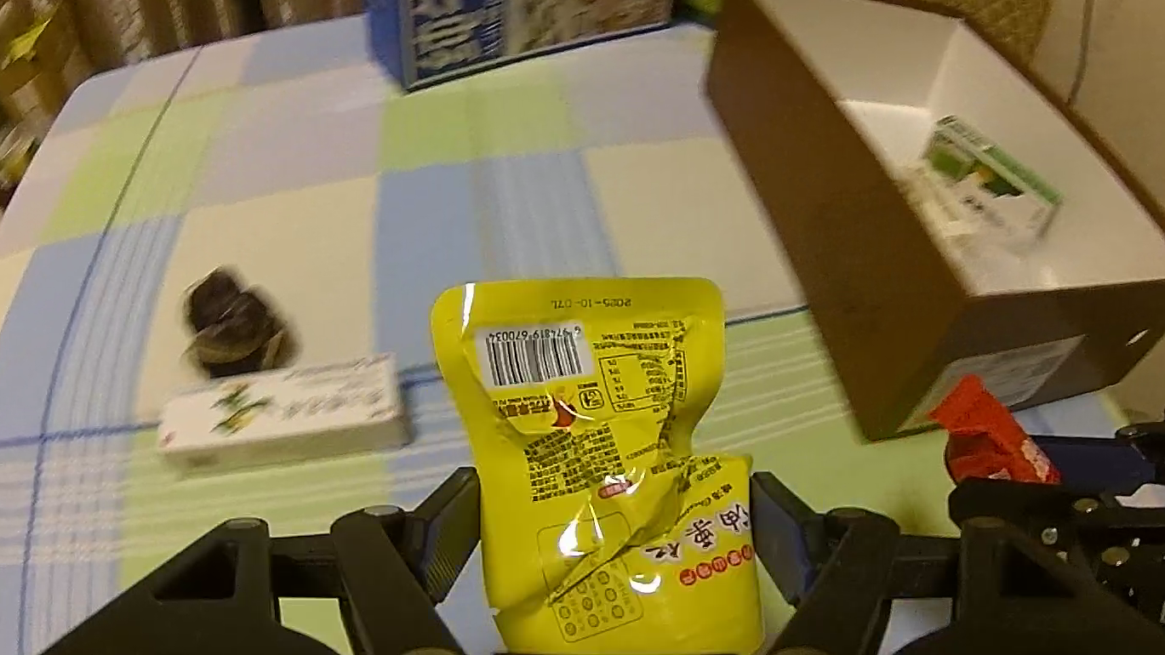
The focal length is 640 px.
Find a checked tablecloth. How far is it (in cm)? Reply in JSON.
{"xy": [480, 198], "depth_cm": 40.2}
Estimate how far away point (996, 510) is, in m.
0.154
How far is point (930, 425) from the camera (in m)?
0.315
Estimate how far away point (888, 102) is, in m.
0.549
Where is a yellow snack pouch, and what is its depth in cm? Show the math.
Pixel: (608, 453)
Endpoints: (479, 478), (750, 460)
Apparent size = √((750 − 479)² + (478 − 460)²) = 272 px
Physical size ≈ 6.5 cm
Distance = focal length × physical size ÷ apparent size = 640 × 6.5 ÷ 272 = 15.3 cm
